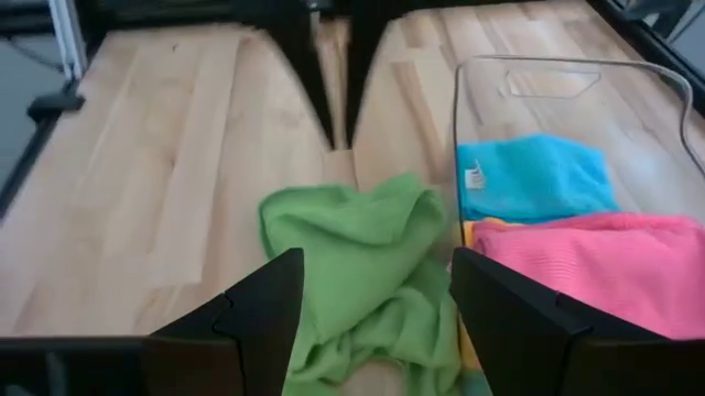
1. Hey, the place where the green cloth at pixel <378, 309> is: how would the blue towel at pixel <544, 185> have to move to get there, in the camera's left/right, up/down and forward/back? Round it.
14 cm left; 9 cm down; 3 cm back
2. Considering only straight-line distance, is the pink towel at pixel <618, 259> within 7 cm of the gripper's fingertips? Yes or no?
no
